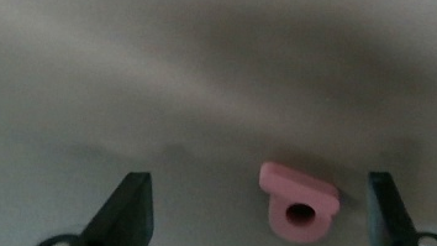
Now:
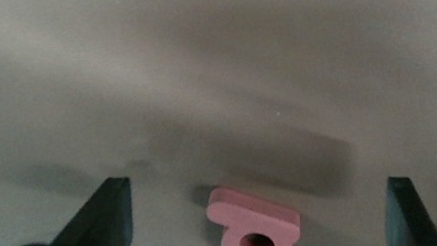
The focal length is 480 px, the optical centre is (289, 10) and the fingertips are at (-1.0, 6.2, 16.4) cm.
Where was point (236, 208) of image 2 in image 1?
[282, 180]
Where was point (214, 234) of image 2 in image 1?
[263, 201]
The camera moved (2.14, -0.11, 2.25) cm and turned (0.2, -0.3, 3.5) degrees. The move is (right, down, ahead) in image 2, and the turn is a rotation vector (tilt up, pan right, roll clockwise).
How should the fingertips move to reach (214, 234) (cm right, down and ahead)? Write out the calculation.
In image 1: (263, 201)
Lens distortion: small
Without the rotation = (263, 201) rotated by (-0.2, 0.3, -3.5) degrees = (277, 204)
Disparity in x = 277 - 214 = 63 px
Pixels from centre = 277 - 289 = -12 px
Depth = (focal length * move right - pixels from centre * move ahead) / disparity = (480 * 2.14 - (-12) * 2.25) / 63 = (1027.2 - (-27)) / 63 = 1054.2 / 63 = 16.7 cm
Right of the camera = (x - centre x) * depth / focal length = (214 - 289) * 16.7 / 480 = -2.6 cm
Down from the camera = (y - centre y) * depth / focal length = (234 - 10) * 16.7 / 480 = 7.8 cm
From the fingertips = (right, down, depth) - fingertips = (-2.6, 7.8, 16.7) - (-1.0, 6.2, 16.4) = (-1.6, 1.6, 0.3) cm
If I closed now, would that point be between the fingertips? maybe
